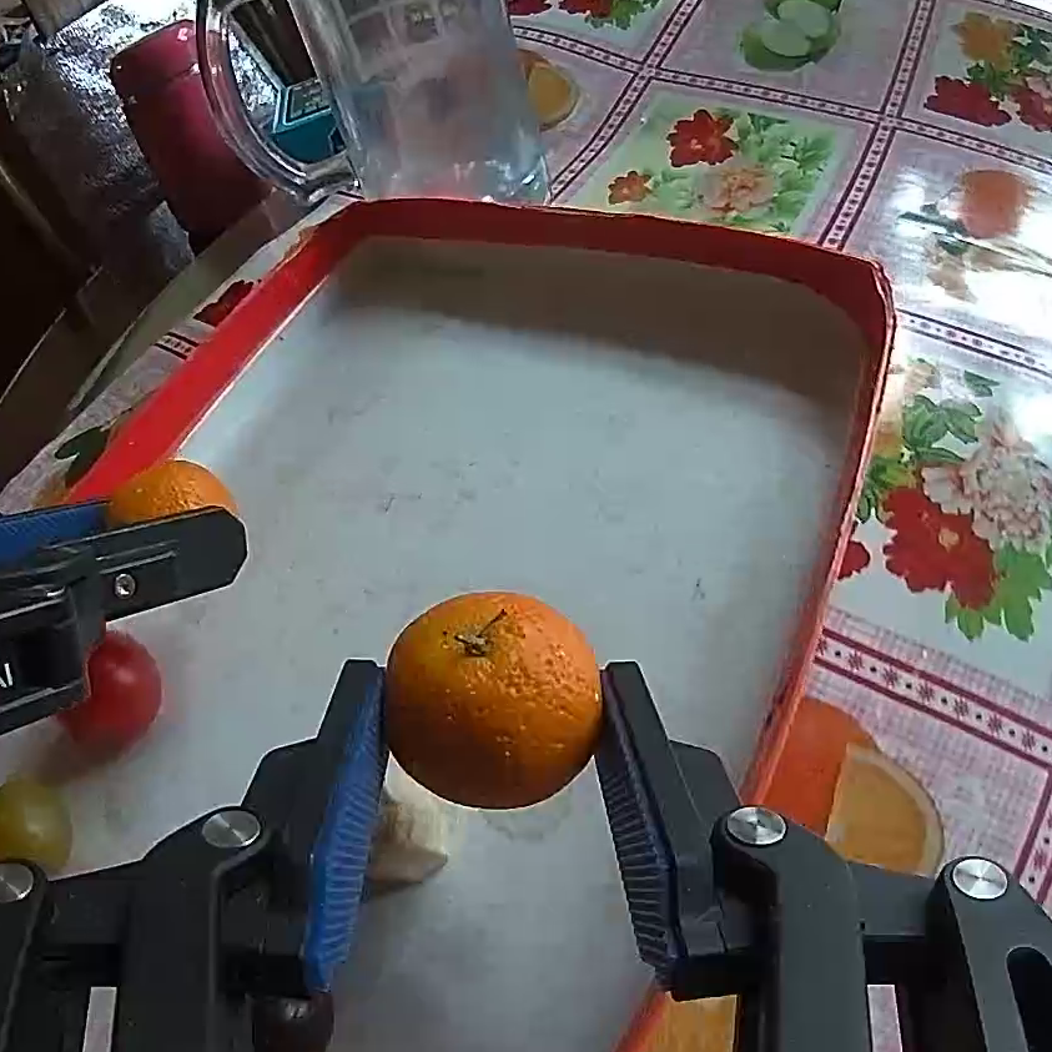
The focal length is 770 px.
Q: If the gripper were directly over the small orange near (489, 686) but should be over the red tomato near (122, 675), which way should it shift to correct the error, left or right? Return JSON.
A: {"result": "left"}
Q: Compared with the small orange near (489, 686), which side edge of the frame is the red tomato near (122, 675) farther from, right or left? Return JSON.
A: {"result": "right"}
